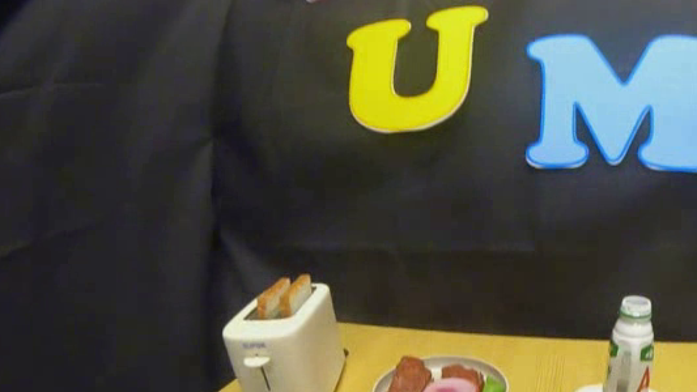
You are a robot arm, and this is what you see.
The actual distance between the bottle located at (628, 359) and the point at (296, 29) is close to 1003 mm.
The camera sees the bottle located at (628, 359) at a depth of 374 mm.
From the viewpoint of this photo, the white toaster located at (285, 356) is 553 mm away.
